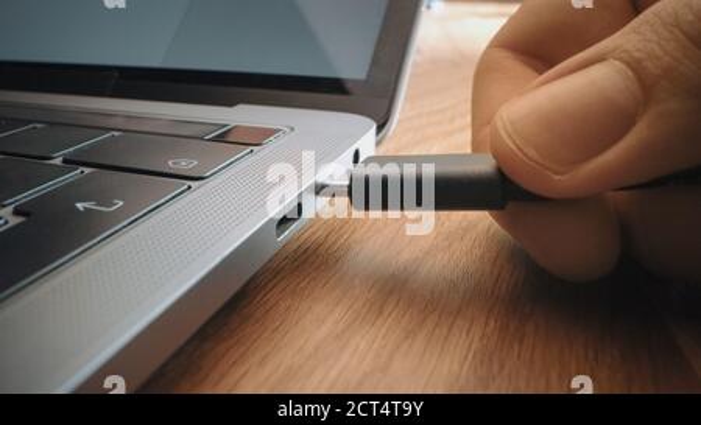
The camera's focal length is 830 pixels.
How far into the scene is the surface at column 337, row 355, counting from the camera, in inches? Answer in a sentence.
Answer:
The surface at column 337, row 355 lies at roughly 3.2 inches from the camera.
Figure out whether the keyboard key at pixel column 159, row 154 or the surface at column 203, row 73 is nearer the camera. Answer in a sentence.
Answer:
Depth-wise, of the surface at column 203, row 73 and the keyboard key at pixel column 159, row 154, the nearer is the keyboard key at pixel column 159, row 154.
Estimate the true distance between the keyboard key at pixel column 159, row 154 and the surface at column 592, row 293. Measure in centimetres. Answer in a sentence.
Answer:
The Euclidean distance from the keyboard key at pixel column 159, row 154 to the surface at column 592, row 293 measures 5.3 centimetres.
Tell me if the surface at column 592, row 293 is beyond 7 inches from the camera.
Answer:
No.
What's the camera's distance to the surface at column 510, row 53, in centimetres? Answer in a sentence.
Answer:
The distance from the camera to the surface at column 510, row 53 is 10.4 centimetres.
